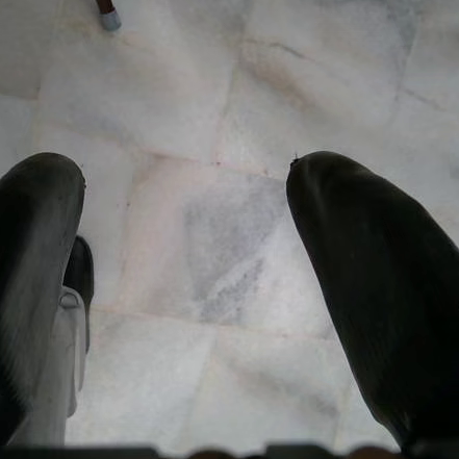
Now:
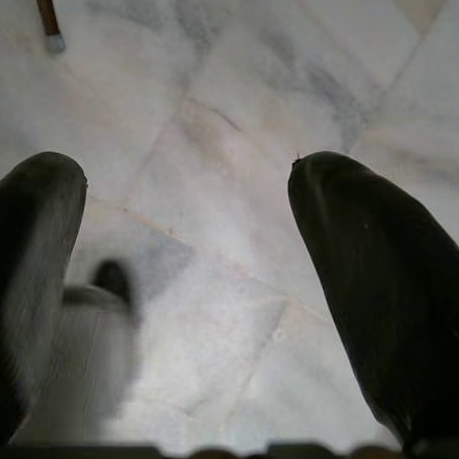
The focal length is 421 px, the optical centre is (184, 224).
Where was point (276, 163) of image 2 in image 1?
[344, 80]
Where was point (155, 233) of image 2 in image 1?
[251, 178]
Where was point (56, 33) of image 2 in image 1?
[112, 10]
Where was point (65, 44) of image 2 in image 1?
[119, 18]
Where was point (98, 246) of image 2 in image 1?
[202, 204]
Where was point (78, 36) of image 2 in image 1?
[128, 8]
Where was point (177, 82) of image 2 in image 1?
[232, 26]
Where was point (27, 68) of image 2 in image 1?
[89, 52]
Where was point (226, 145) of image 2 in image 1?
[294, 75]
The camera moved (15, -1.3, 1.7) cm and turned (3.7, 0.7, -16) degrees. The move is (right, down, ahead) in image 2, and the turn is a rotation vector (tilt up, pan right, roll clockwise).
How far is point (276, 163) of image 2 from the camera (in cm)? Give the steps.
Same point in image 1: (344, 80)
Lens distortion: small
Corrected for the turn = (344, 80) rotated by (-3.7, -0.7, 16) degrees = (365, 158)
Shift in x = 365 − 276 = 89 px
Pixels from centre = 365 − 184 = 181 px
Depth = (focal length × move right − pixels from centre × move ahead) ÷ shift = (421 × 15 − 181 × 1.7) ÷ 89 = (6315 − 307.7) ÷ 89 = 6007.3 ÷ 89 = 67.5 cm
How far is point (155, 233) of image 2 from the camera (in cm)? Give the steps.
Same point in image 1: (251, 178)
Lens distortion: small
Corrected for the turn = (251, 178) rotated by (-3.7, -0.7, 16) degrees = (252, 224)
Shift in x = 252 − 155 = 97 px
Pixels from centre = 252 − 184 = 68 px
Depth = (focal length × move right − pixels from centre × move ahead) ÷ shift = (421 × 15 − 68 × 1.7) ÷ 97 = (6315 − 115.6) ÷ 97 = 6199.4 ÷ 97 = 63.9 cm
